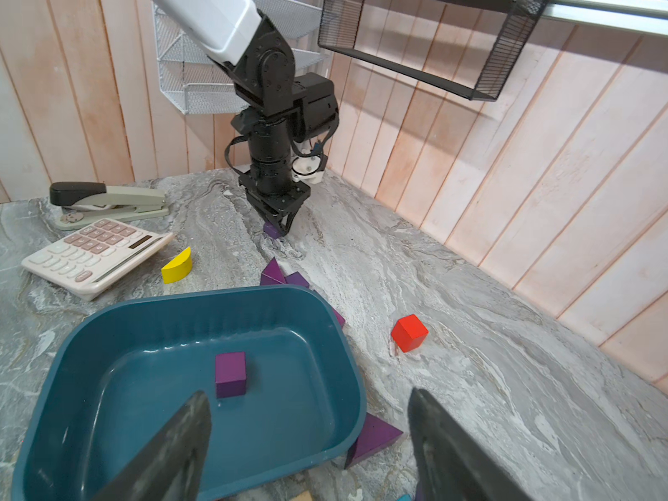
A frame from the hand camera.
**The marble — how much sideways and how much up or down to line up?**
319 mm to the right / 242 mm down.

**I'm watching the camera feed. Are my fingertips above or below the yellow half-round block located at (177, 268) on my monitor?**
Below.

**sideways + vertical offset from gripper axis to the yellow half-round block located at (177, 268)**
187 mm to the left / 107 mm down.

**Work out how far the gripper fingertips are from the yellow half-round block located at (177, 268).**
341 mm.

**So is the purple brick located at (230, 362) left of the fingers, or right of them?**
Left.

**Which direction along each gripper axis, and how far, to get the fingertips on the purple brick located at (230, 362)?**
85 mm to the left / 137 mm down / 142 mm forward.

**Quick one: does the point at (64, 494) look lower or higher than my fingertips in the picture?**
Lower.

